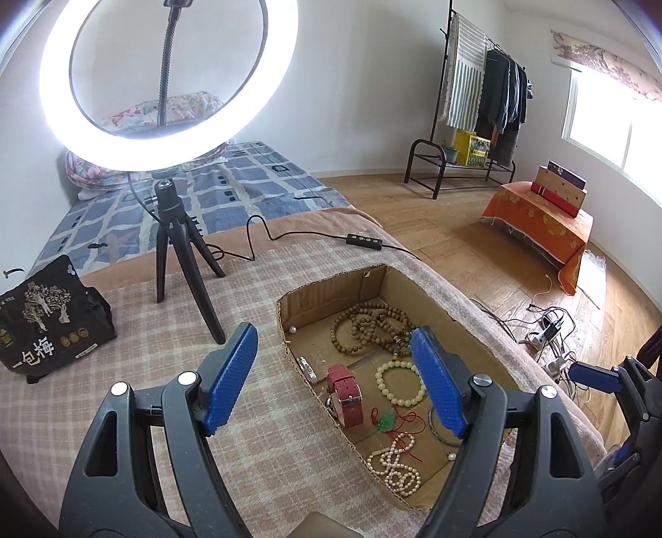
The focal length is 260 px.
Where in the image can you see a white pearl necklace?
[398, 467]

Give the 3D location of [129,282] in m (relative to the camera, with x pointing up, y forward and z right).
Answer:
(-0.037, 0.340, -0.352)

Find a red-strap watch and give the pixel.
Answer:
[344,394]

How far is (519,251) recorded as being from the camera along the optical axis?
121.4 cm

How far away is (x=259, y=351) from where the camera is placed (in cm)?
28.6

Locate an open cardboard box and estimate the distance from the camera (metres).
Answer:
[444,317], 0.276 metres

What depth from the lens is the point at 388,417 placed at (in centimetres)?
22.0

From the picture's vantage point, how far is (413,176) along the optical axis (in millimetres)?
1985

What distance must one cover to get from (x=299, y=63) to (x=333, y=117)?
1.485 feet

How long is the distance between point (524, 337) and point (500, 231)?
89.9cm

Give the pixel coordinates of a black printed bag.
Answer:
(50, 319)

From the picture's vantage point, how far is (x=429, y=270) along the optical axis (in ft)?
1.508

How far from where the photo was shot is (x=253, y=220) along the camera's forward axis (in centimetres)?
56.3

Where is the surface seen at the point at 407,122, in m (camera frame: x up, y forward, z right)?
(1.139, 1.816, 0.623)

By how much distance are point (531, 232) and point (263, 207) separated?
1.461 metres

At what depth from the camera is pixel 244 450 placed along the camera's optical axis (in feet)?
0.608

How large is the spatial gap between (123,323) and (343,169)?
1.777 m

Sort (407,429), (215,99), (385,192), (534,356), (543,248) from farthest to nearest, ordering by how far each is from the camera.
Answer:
(385,192) → (543,248) → (215,99) → (534,356) → (407,429)

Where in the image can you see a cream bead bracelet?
(399, 383)

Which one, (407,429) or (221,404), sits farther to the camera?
(407,429)

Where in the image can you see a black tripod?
[182,256]

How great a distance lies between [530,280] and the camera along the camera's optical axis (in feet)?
3.309

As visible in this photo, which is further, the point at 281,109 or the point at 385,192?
the point at 385,192
